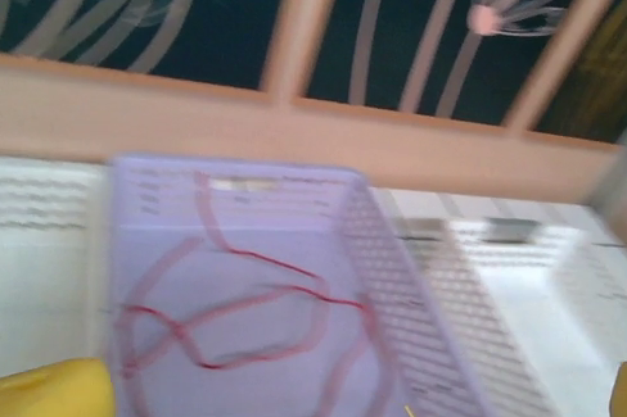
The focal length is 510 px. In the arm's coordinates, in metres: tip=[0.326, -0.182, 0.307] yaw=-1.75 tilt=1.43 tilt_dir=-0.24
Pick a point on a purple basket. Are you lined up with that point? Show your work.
Purple basket: at (389, 313)
Spot straight below the gripper: below the picture
Offset right in the picture ≈ 0.130 m
Offset up in the picture ≈ 0.278 m
Picture right, in the arm's axes = (cos(yaw), sin(yaw)) = (cos(-1.75), sin(-1.75)) = (-0.178, -0.984)
Picture up, in the arm's axes = (-sin(yaw), cos(yaw)) = (0.984, -0.178)
Move = offset right × picture right + offset up × picture up = 0.130 × (-0.178, -0.984) + 0.278 × (0.984, -0.178) = (0.250, -0.177) m
Target = tip + move = (0.326, -0.182) + (0.250, -0.177) = (0.576, -0.359) m
Length of the move = √(0.250² + (-0.177)²) = 0.306 m
Lined up (within 0.02 m)? 0.306 ≥ 0.02, so no
